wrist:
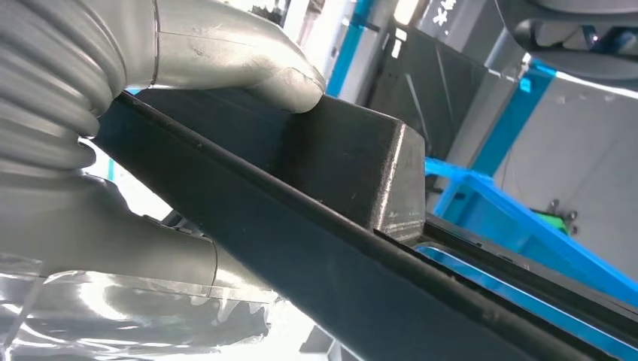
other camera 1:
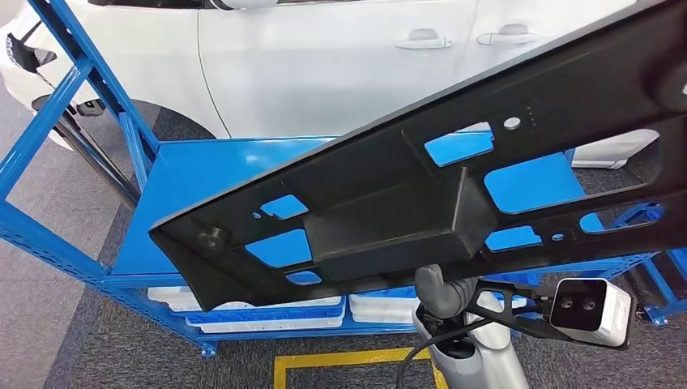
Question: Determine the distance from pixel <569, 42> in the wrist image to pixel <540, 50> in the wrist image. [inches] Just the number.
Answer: 0.9

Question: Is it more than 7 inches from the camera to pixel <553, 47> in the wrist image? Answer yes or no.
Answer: Yes.

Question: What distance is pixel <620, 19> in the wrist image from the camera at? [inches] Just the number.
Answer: 8.6

